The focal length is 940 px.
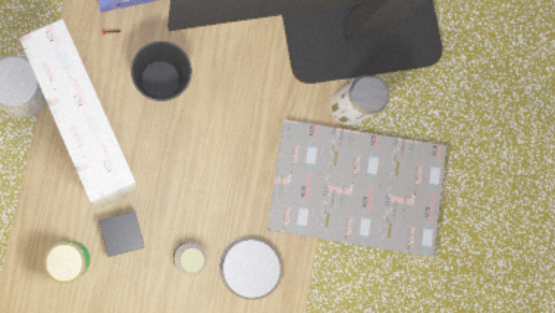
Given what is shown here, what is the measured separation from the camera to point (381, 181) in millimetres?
1363

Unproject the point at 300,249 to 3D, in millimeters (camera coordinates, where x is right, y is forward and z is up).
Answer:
(30, 1361, -130)

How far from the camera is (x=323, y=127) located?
1358mm

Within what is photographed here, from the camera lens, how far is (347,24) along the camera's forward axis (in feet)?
4.448

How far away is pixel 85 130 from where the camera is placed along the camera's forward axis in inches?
41.25

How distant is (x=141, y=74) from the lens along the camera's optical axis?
4.386ft

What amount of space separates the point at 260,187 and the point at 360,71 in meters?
0.221

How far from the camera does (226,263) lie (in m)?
1.310

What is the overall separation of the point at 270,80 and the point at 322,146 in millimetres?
121

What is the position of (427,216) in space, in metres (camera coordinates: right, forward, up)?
(0.206, 1.369, -0.083)

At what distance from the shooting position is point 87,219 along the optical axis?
4.335 feet

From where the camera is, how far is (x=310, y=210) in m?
1.346

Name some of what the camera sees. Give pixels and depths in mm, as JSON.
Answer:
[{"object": "bottle", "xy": [190, 259], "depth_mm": 1216}, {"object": "cube", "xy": [122, 234], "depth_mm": 1276}]
